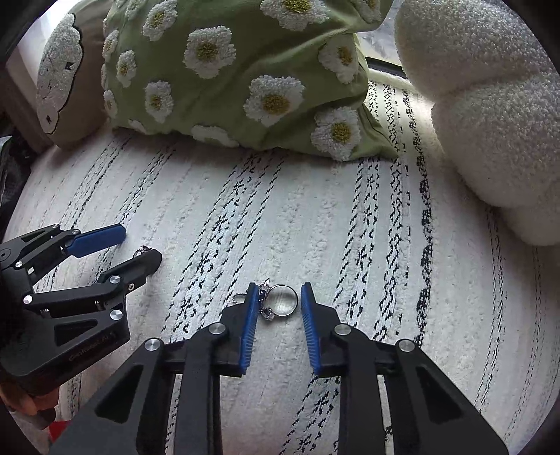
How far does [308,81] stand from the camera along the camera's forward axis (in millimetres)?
124

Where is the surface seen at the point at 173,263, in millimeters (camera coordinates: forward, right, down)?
(146, -78, 23)

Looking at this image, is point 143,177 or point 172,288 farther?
point 143,177

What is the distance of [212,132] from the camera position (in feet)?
0.54

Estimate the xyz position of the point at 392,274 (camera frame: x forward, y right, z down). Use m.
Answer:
(0.130, 0.078, 0.029)

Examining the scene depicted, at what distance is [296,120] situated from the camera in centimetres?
15.2

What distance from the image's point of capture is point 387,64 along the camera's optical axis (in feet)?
0.73

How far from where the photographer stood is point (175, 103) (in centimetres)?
14.8

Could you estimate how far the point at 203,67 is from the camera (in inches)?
4.76

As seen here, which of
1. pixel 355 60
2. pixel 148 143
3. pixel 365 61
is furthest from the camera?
pixel 148 143

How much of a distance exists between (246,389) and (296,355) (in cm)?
3.9

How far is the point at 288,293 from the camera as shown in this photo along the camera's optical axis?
0.429 feet

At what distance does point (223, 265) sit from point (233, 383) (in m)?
0.08

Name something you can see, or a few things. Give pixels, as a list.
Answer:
- short chain (282, 302)

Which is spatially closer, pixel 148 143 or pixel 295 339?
pixel 295 339

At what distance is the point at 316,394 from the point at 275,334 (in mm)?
48

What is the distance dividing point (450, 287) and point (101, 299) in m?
0.23

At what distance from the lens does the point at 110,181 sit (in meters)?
0.20
